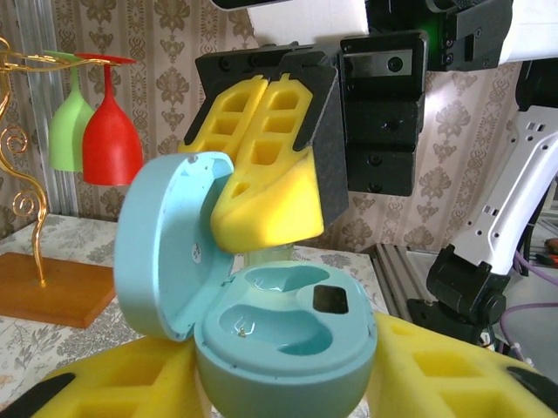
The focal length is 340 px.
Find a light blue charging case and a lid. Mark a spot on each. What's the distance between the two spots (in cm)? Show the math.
Light blue charging case: at (288, 340), depth ≈ 7.3 cm
Lid: at (166, 244), depth ≈ 7.2 cm
Gap in the image plane ≈ 3.3 cm
Depth gap = 7.3 - 7.2 = 0.1 cm
Total distance = √(gap in the image plane² + depth gap²) = √(3.3² + 0.1²) = 3.3 cm
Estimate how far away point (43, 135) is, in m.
0.708
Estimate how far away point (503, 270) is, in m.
0.401
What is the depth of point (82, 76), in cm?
68.7
